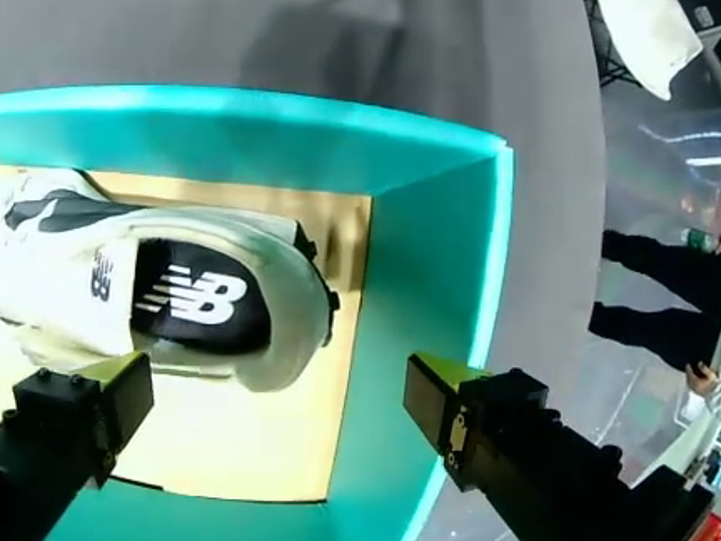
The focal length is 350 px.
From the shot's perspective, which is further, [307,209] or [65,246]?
[307,209]

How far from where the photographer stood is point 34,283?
4.42 inches

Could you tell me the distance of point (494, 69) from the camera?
10.19 inches

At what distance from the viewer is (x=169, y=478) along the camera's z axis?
0.768ft

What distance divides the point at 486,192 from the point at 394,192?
3.55 inches

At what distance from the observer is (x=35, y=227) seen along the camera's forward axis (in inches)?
4.35

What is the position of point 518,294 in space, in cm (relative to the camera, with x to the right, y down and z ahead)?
(14.4, 2.5, 29.9)

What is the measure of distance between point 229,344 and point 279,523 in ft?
0.615

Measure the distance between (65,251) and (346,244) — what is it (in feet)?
0.566

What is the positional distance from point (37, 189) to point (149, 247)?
0.080 m

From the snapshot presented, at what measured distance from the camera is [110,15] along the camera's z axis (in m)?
0.163

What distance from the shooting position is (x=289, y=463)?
0.853 feet

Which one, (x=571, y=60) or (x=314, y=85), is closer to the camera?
(x=314, y=85)

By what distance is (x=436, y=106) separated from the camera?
0.248 meters

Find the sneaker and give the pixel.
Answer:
(132,291)

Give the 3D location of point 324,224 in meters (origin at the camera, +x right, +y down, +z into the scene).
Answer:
(-0.024, -0.031, 0.234)

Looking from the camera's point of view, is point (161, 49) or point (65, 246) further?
point (161, 49)

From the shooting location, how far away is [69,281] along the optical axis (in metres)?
0.117
